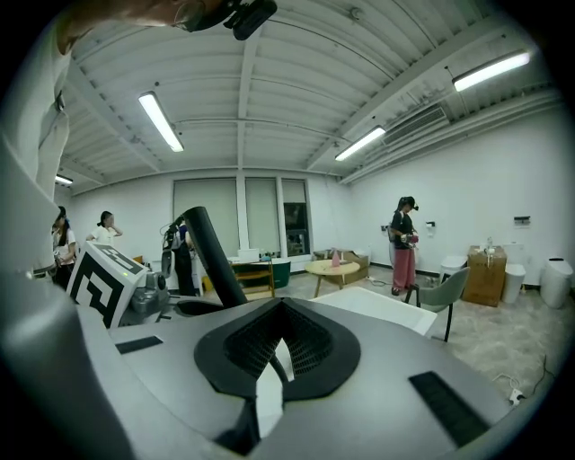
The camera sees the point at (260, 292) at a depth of 2091mm.
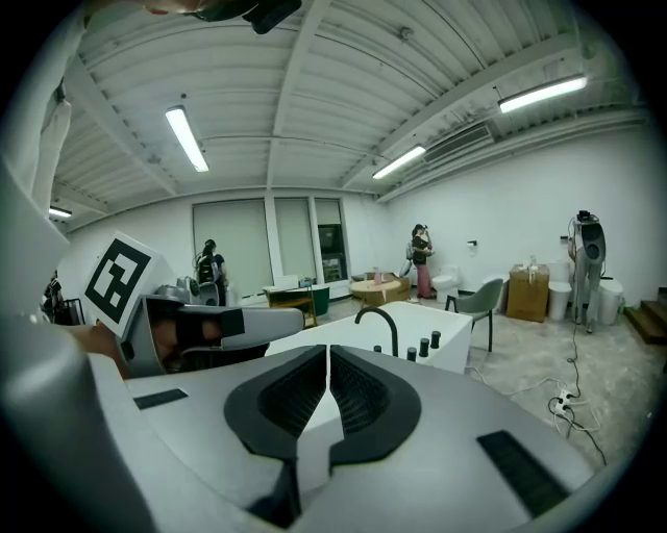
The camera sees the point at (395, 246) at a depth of 4210mm.
